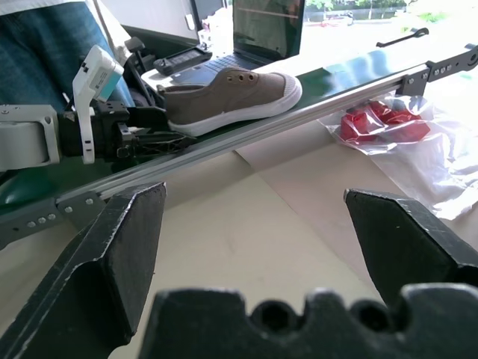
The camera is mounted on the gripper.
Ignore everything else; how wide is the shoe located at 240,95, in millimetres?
Approximately 60 mm
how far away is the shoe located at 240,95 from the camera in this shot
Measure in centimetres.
Approximately 33.4 cm
